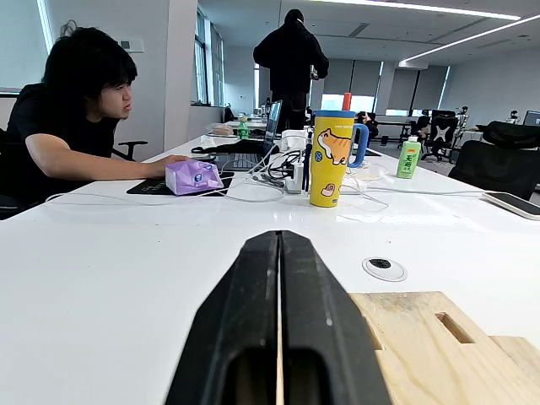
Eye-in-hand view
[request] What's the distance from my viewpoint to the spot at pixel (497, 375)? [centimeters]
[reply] Approx. 18.8 centimeters
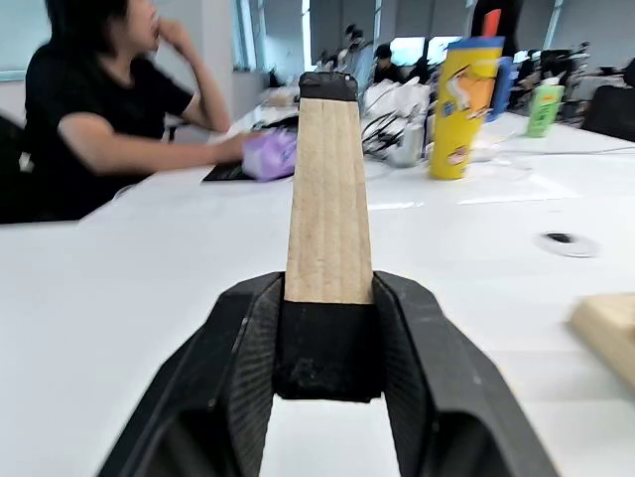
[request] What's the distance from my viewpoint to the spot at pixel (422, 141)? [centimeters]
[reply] Approx. 59.4 centimeters
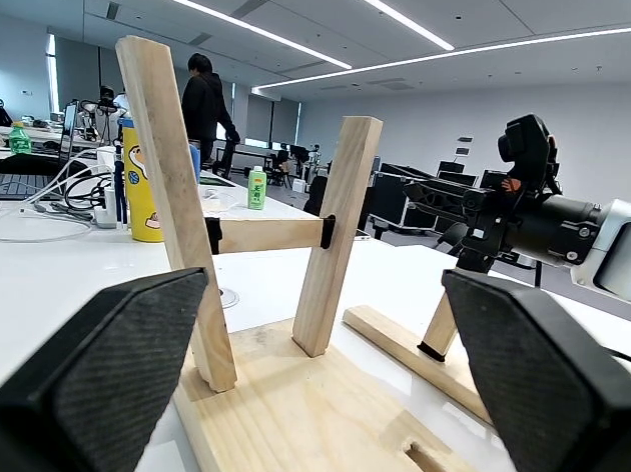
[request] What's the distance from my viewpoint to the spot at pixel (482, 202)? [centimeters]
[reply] Approx. 24.3 centimeters
